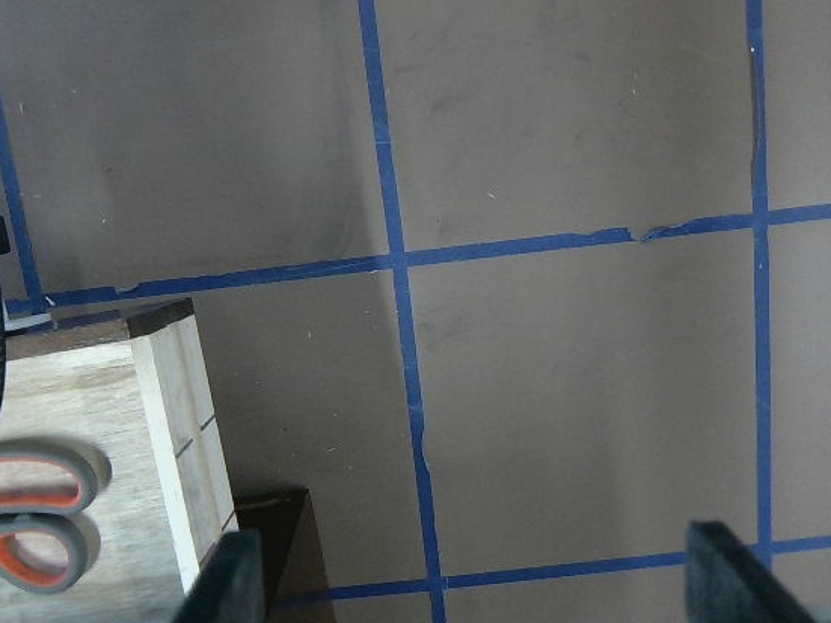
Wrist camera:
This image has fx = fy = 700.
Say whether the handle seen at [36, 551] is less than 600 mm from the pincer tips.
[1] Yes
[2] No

[1] Yes

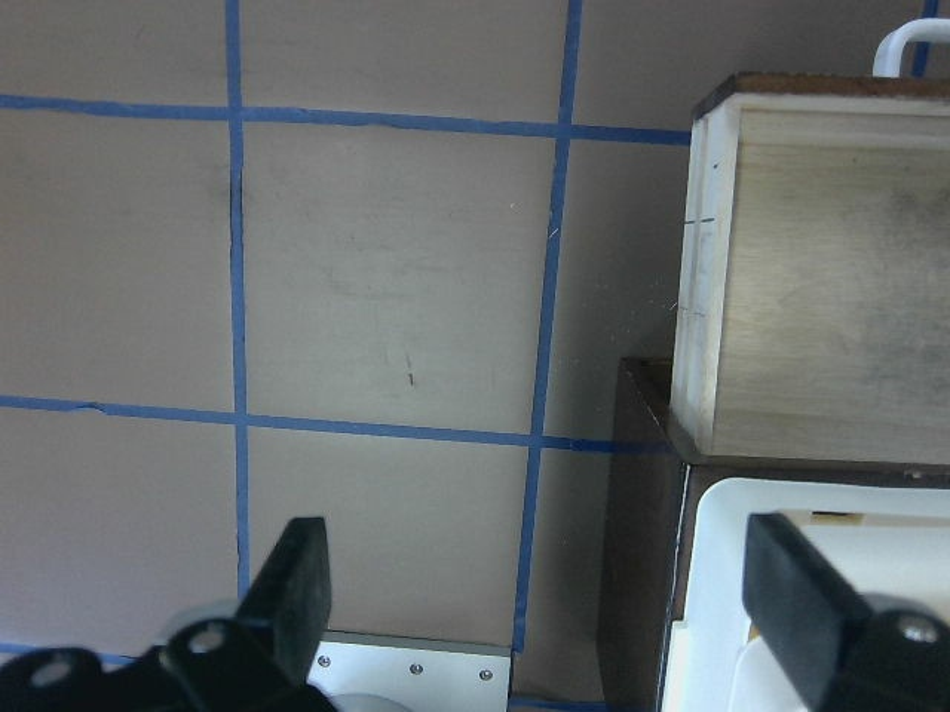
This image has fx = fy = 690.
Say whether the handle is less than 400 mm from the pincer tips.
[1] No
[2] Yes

[2] Yes

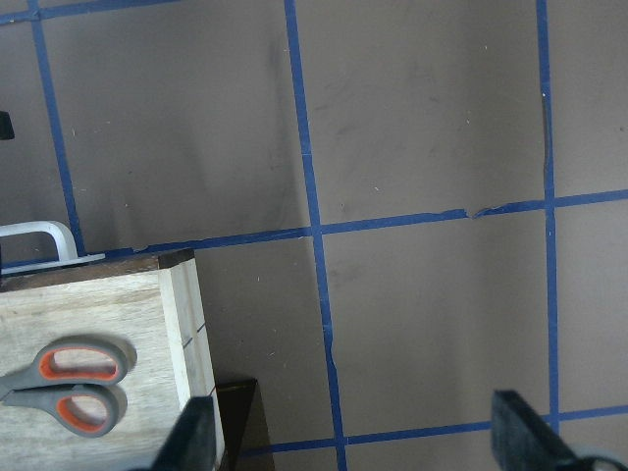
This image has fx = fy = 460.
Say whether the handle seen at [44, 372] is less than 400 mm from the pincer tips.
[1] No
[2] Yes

[2] Yes

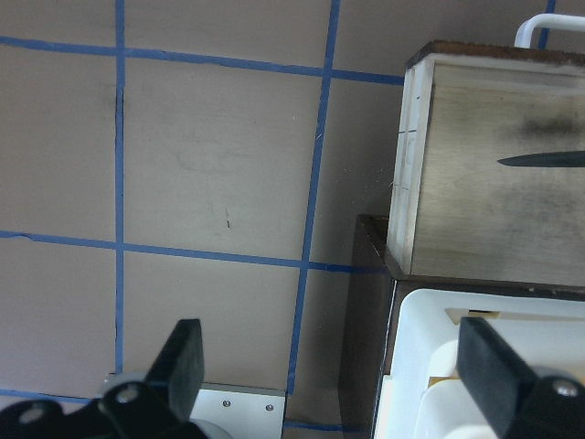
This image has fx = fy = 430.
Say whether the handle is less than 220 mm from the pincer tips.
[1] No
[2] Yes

[1] No

